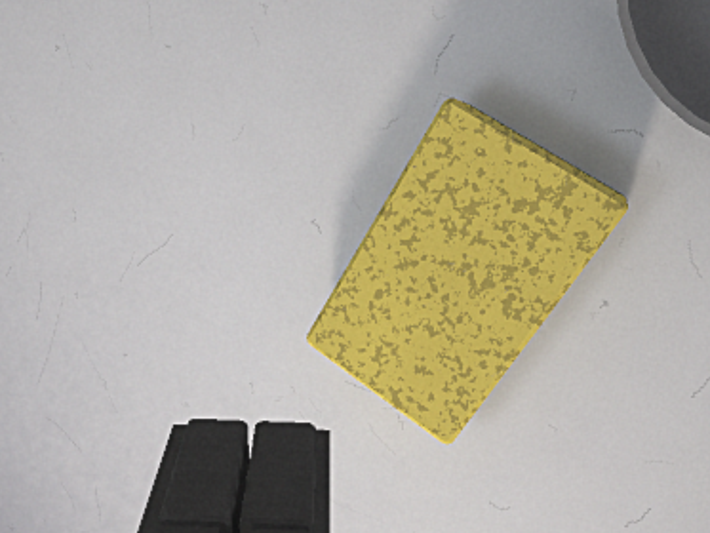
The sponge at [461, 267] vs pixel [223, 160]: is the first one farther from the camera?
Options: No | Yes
No
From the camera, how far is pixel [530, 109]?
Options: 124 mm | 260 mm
260 mm
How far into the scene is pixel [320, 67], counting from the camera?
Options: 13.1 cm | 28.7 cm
28.7 cm
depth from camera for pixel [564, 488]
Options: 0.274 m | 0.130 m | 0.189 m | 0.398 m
0.274 m
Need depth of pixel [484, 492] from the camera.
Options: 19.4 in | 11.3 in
11.3 in
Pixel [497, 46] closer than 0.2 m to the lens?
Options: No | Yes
No
